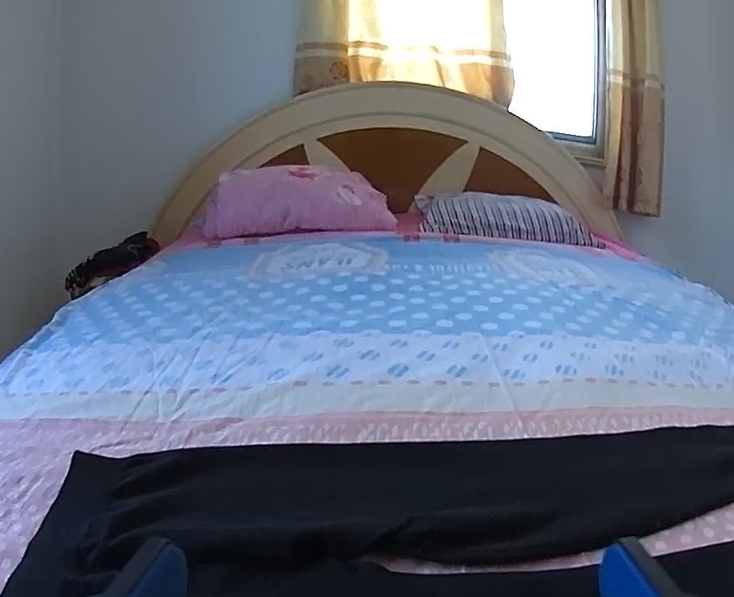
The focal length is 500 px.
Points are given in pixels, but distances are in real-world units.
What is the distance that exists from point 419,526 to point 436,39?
1.954 m

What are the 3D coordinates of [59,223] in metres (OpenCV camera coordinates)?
(-1.380, -0.406, 1.934)

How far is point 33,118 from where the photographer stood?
1.669 meters

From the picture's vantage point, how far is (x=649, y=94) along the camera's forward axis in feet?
5.670

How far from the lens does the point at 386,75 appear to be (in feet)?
6.087

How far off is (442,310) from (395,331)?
0.148 metres

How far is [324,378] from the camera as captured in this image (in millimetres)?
586

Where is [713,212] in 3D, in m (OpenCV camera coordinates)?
(1.603, -0.495, 1.915)

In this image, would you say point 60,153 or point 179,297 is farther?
point 60,153

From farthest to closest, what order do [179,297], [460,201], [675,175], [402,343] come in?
1. [675,175]
2. [460,201]
3. [179,297]
4. [402,343]

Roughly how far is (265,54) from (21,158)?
1.065 m

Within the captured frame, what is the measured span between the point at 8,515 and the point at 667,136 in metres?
2.423

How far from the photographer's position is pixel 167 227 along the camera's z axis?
1955 mm

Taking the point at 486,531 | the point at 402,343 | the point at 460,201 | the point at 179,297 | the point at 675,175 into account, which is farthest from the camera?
the point at 675,175

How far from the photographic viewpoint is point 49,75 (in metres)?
1.734

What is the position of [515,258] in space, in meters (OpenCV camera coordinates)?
(0.390, -0.114, 1.275)

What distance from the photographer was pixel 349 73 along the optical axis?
184.6cm

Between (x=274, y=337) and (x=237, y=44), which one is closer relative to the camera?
(x=274, y=337)

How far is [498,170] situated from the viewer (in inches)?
75.16

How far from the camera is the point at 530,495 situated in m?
0.369

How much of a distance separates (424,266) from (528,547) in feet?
2.937

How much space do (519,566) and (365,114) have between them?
180.3cm
